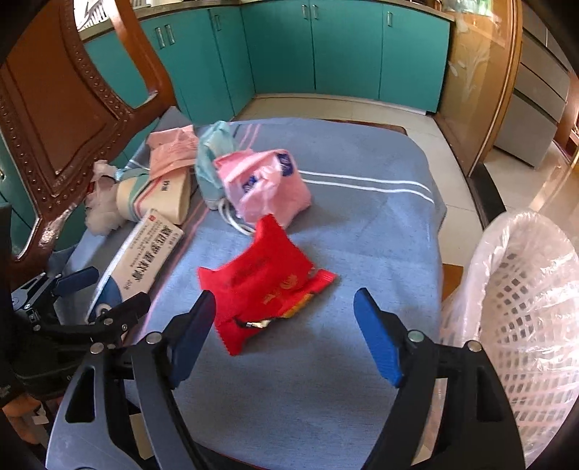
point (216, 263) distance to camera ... 188 millimeters
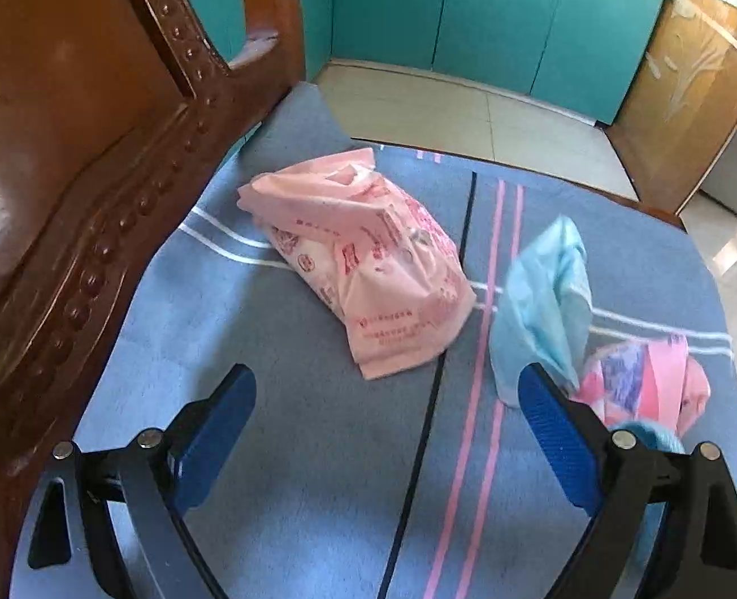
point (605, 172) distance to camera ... 1008 millimeters
